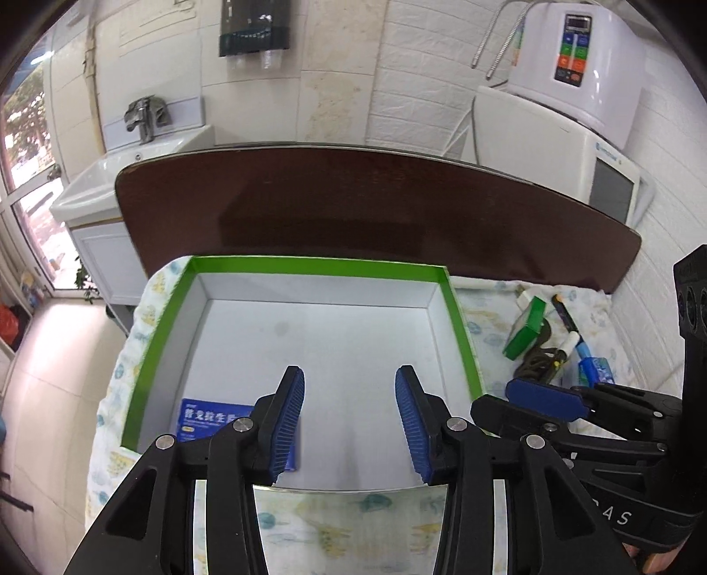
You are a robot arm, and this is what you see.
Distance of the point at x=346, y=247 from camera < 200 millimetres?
No.
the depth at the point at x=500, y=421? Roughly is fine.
About 97 millimetres.
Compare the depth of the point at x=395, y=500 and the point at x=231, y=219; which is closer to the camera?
The point at x=395, y=500.
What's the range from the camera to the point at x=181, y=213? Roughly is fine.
About 233 millimetres.
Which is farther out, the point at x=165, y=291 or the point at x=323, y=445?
The point at x=165, y=291.
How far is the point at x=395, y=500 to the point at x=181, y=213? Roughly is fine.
About 328 millimetres.
